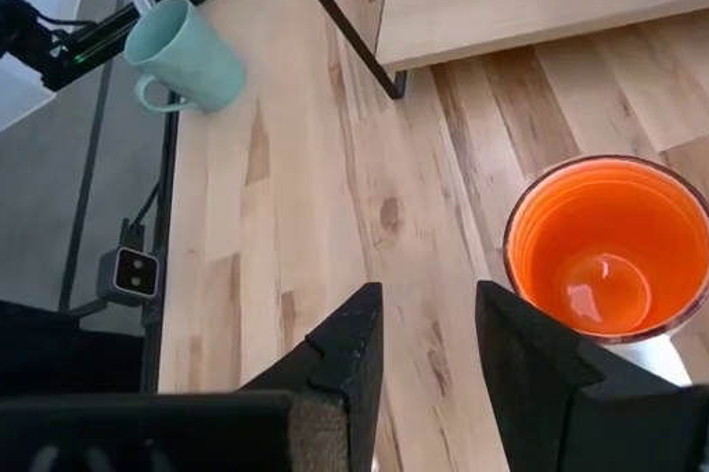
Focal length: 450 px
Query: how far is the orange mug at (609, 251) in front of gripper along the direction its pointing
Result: 151 millimetres from the fingertips.
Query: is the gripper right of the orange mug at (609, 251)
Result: No
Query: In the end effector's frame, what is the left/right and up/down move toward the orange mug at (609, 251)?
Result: It's 121 millimetres to the right and 54 millimetres down in the gripper's frame.
